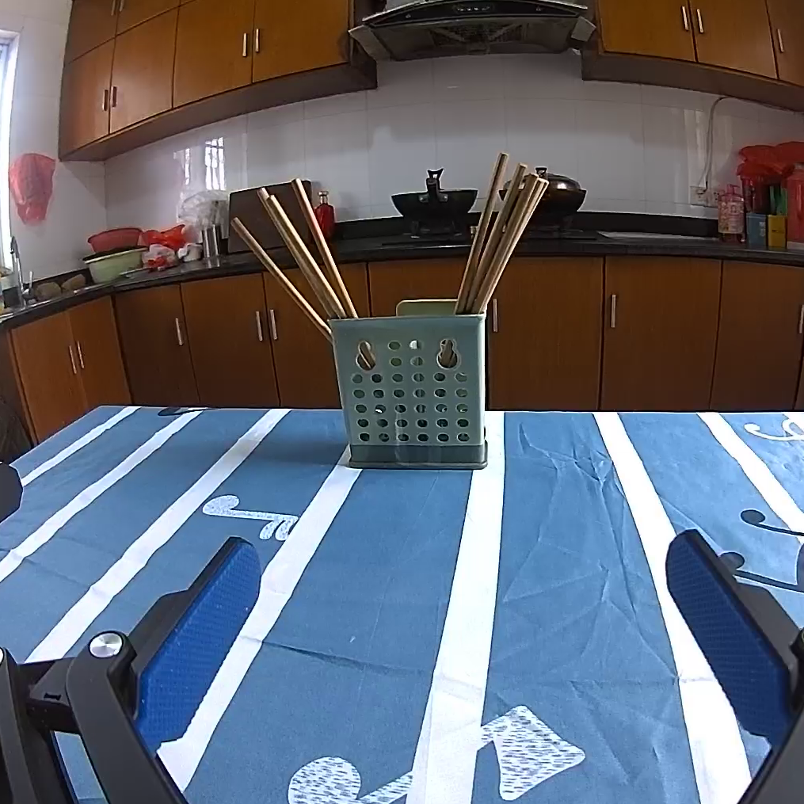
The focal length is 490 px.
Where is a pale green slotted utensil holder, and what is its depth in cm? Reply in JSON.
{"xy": [414, 410], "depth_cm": 42.8}
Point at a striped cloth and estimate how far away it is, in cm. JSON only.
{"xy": [462, 700], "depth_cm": 21.5}
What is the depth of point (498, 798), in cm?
16.0
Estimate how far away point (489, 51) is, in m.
1.676
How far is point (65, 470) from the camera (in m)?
0.427
